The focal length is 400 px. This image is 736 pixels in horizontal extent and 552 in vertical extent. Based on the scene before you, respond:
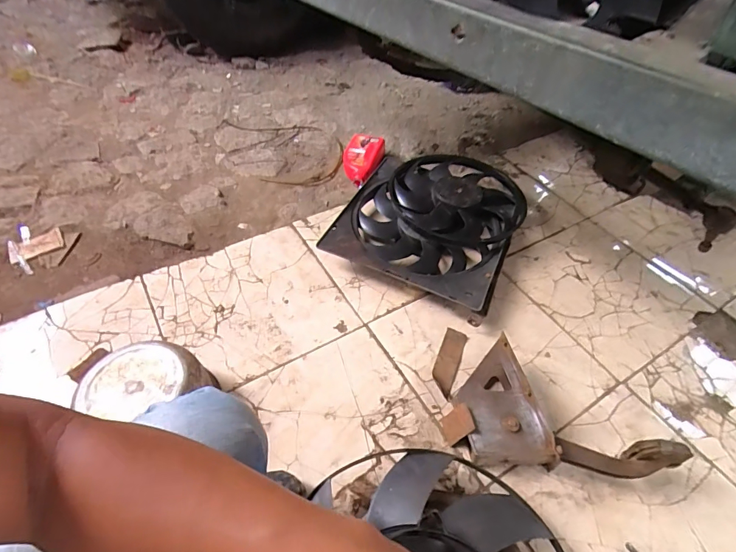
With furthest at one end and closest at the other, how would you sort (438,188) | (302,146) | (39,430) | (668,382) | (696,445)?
(302,146), (438,188), (668,382), (696,445), (39,430)

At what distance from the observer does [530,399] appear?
2.392 feet

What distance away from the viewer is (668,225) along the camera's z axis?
1.12 metres

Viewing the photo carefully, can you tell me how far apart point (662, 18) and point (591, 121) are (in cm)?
25.4

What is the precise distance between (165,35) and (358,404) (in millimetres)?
1504

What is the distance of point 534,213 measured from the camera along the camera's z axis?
1149 millimetres

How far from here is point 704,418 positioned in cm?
79.8

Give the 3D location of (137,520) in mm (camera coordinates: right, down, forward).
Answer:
(-129, 137, 225)

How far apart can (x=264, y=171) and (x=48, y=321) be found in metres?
0.66

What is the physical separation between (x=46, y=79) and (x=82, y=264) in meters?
0.82

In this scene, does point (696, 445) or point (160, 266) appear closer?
point (696, 445)

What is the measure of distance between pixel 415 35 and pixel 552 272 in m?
0.66

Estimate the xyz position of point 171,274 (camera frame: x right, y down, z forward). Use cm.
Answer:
(-46.3, -0.4, 94.6)

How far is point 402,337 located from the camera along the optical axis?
900 mm

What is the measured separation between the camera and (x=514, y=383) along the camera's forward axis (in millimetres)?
757

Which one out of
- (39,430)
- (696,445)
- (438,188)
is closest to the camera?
(39,430)

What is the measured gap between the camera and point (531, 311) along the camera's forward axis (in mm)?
956

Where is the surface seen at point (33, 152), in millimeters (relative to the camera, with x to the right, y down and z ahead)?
(-921, -339, 1102)

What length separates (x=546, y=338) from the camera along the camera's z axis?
0.91 metres

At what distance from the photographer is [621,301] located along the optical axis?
97.8cm

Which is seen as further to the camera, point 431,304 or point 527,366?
point 431,304

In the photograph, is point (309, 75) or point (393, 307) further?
point (309, 75)

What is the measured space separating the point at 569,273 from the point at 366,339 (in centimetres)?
55.5
